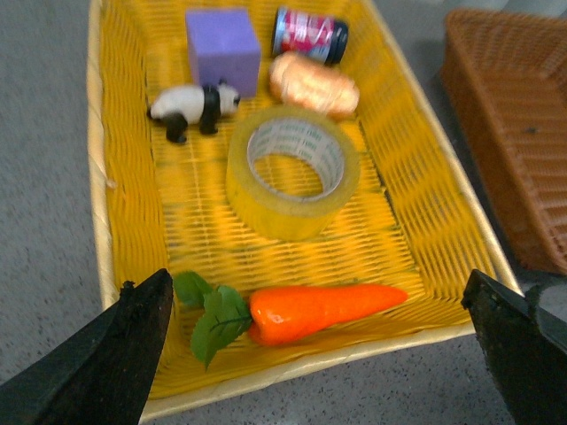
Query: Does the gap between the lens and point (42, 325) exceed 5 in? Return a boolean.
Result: True
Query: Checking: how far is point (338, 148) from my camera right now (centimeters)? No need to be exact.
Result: 30 cm
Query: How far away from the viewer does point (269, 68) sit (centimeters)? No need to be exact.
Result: 35 cm
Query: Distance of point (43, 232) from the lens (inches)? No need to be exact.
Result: 10 in
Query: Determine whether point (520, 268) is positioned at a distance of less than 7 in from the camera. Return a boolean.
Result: False
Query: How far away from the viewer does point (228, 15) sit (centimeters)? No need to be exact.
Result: 31 cm
